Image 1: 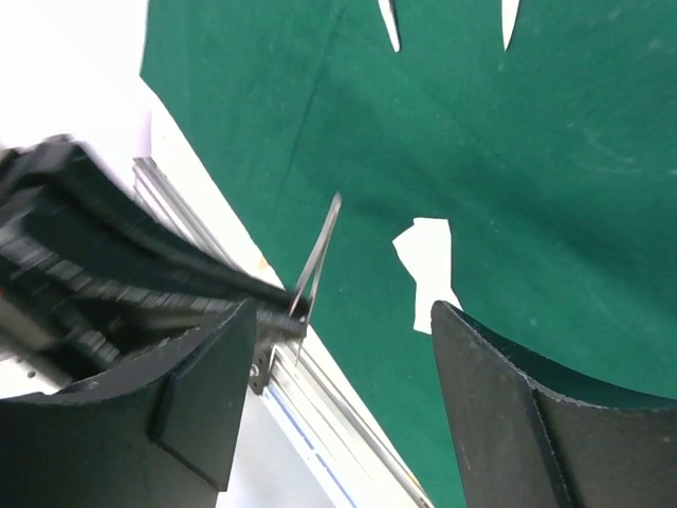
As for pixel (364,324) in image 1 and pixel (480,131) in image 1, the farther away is pixel (364,324) in image 1.
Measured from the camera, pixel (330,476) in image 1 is 39.3 centimetres away.
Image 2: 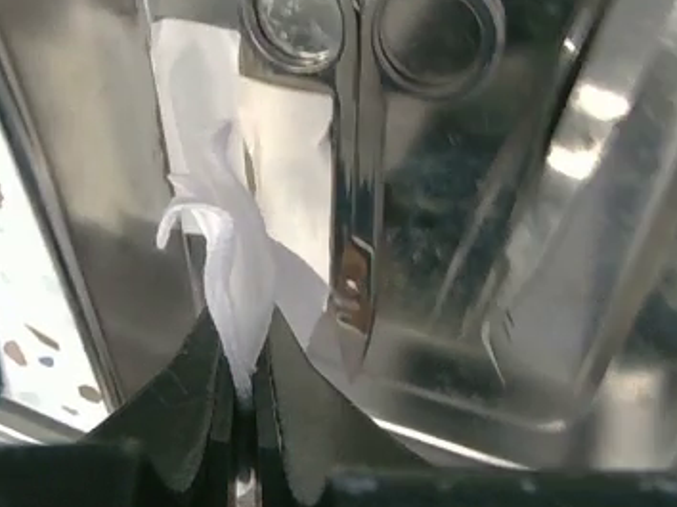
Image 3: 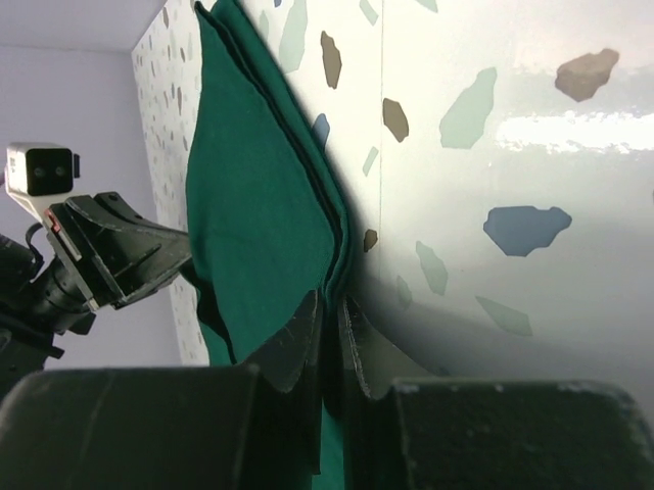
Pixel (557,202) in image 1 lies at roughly 18.4 centimetres from the camera.
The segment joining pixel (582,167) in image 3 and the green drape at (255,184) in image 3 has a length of 15.2 centimetres.
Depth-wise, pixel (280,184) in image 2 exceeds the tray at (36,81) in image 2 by 5.1 centimetres.
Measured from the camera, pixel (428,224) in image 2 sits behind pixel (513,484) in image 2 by 14.7 centimetres.
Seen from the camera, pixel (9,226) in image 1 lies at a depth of 12.4 centimetres.
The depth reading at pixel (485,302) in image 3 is 9.7 centimetres.
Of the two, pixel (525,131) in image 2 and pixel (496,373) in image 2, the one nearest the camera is pixel (525,131) in image 2.
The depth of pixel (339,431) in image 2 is 8.5 centimetres.
